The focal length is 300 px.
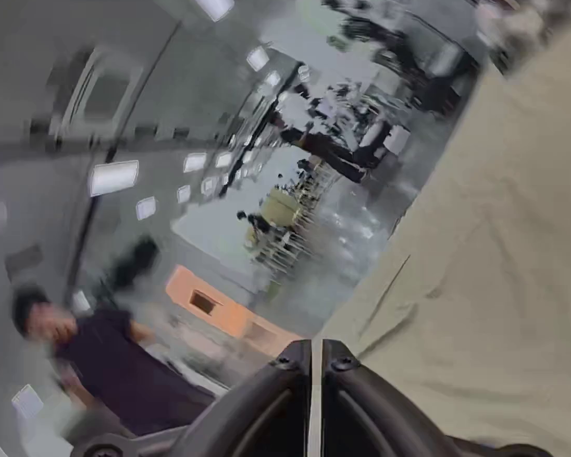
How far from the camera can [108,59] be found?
98.03 inches

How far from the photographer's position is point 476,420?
0.28m

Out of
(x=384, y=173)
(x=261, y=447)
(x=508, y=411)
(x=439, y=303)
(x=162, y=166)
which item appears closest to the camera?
(x=261, y=447)

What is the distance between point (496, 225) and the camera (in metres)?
0.46

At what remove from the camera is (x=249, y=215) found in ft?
20.84

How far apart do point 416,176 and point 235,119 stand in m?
4.86

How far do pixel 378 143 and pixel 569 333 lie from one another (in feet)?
12.21

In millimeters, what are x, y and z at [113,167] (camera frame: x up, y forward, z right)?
(946, 4186, -2764)

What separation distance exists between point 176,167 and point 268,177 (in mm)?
2110

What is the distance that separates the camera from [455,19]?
2166 millimetres

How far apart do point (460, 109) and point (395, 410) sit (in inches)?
105.88

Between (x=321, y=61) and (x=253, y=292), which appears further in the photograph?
(x=253, y=292)

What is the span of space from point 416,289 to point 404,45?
97.29 inches

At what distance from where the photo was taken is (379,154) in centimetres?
370.5

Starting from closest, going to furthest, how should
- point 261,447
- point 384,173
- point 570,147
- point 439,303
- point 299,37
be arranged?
point 261,447 → point 570,147 → point 439,303 → point 384,173 → point 299,37

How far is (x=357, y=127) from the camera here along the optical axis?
395.7cm

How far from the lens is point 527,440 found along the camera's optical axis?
0.637ft

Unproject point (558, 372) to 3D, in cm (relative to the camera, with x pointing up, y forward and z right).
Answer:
(-17.3, 21.1, 30.6)

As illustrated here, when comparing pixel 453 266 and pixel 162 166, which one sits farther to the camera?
pixel 162 166

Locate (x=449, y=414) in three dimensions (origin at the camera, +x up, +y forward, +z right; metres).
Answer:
(-0.276, 0.328, 0.229)

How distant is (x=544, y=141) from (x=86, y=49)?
3605 millimetres

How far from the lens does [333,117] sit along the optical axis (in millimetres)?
3785

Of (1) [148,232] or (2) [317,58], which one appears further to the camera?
(1) [148,232]
